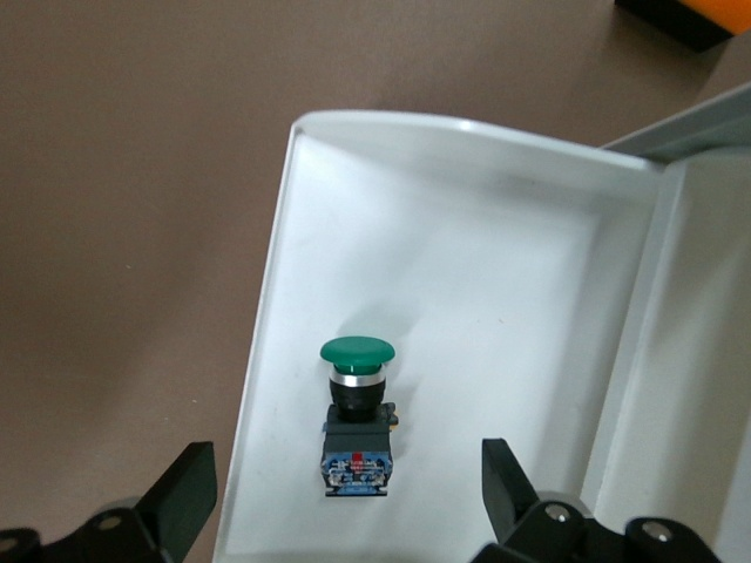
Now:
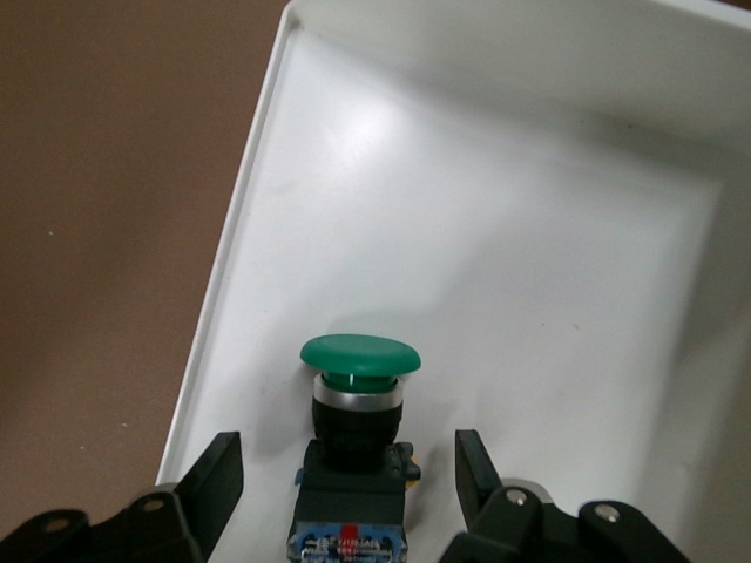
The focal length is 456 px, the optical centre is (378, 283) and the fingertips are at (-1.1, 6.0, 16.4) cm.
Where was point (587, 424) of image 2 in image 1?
[509, 384]
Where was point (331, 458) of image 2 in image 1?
[343, 414]
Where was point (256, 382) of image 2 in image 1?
[292, 370]
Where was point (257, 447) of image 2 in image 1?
[296, 411]
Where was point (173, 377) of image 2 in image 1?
[227, 365]
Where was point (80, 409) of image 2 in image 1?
[161, 392]
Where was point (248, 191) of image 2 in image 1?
[277, 247]
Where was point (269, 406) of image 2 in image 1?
[301, 384]
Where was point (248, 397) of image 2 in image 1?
[288, 380]
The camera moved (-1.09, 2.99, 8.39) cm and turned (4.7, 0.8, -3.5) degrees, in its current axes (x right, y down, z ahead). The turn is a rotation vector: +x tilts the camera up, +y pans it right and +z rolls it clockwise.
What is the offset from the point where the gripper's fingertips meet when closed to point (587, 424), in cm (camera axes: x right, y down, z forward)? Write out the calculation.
Same point in image 1: (509, 384)
Lens distortion: small
With the camera's turn undone = (509, 384) rotated by (-4.7, -0.8, 3.5) degrees = (497, 431)
Shift in x = 497 - 587 = -90 px
Pixels from centre = 497 - 378 = 119 px
Depth = (focal length × move right - pixels from centre × move ahead) / shift = (456 × (-1.09) - 119 × 8.39) / (-90) = (-497.04 - 998.41) / (-90) = -1495.45 / (-90) = 16.6 cm
Right of the camera = (x - centre x) × depth / focal length = (587 - 378) × 16.6 / 456 = 7.6 cm
Down from the camera = (y - centre y) × depth / focal length = (424 - 283) × 16.6 / 456 = 5.1 cm
Offset = (right, down, depth) - fingertips = (7.6, 5.1, 16.6) - (-1.1, 6.0, 16.4) = (8.7, -0.9, 0.2) cm
If I closed now, would that point be between the fingertips? no
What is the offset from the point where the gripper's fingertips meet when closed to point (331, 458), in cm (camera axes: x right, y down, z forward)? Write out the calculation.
Same point in image 1: (343, 414)
Lens distortion: small
With the camera's turn undone = (343, 414) rotated by (-4.7, -0.8, 3.5) degrees = (326, 453)
Shift in x = 326 - 331 = -5 px, too small to triangulate
Depth by eye ≈ 13.9 cm
Right of the camera = (x - centre x) × depth / focal length = (331 - 378) × 13.9 / 456 = -1.4 cm
Down from the camera = (y - centre y) × depth / focal length = (458 - 283) × 13.9 / 456 = 5.3 cm
Offset = (right, down, depth) - fingertips = (-1.4, 5.3, 13.9) - (-1.1, 6.0, 16.4) = (-0.3, -0.7, -2.5) cm
If I closed now, would that point be between the fingertips? yes
